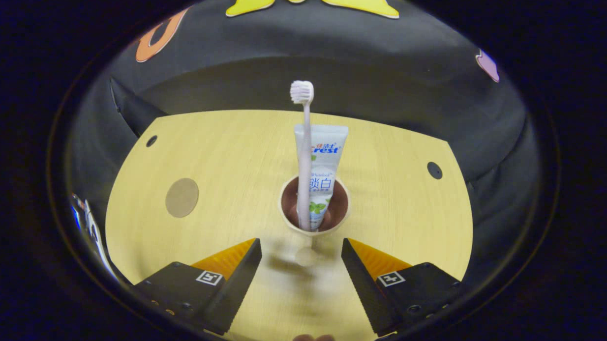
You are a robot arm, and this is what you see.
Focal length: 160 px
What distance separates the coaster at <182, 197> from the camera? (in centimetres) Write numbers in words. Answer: Twenty-two centimetres
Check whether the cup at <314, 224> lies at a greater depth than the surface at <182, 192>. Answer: No
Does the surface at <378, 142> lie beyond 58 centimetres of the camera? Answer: No
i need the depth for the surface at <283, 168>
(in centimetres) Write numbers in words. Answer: Twenty-eight centimetres
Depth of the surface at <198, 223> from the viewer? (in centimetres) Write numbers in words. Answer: Nineteen centimetres
